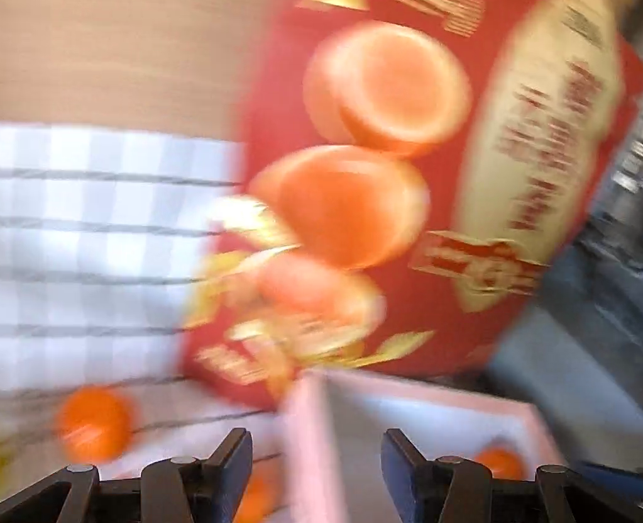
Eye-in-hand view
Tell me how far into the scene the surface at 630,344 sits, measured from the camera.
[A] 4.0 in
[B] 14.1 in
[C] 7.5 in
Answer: B
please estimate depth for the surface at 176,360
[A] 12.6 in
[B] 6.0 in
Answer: A
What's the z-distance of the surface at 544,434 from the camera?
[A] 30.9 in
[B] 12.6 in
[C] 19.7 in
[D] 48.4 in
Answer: B
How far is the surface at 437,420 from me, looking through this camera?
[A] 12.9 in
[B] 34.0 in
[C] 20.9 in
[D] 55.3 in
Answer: A
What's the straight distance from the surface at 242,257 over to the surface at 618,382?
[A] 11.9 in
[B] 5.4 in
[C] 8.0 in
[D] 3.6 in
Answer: A
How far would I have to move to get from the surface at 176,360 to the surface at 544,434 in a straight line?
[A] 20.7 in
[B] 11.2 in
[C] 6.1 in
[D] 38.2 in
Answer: B
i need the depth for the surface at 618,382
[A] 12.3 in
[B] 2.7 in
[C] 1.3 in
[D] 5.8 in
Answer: A
